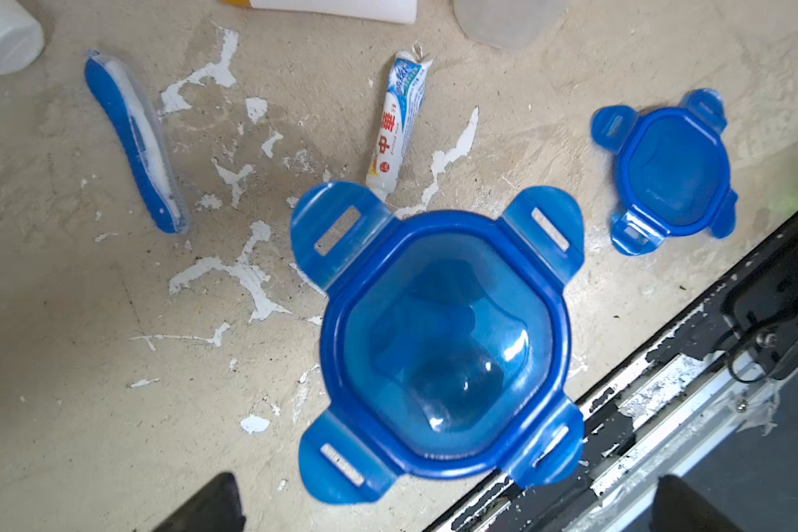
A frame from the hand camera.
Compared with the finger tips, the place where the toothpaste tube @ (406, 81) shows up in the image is higher.
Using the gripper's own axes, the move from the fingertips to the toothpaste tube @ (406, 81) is 25mm left, 65mm up and 226mm forward.
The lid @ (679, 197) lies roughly 277mm from the fingertips.
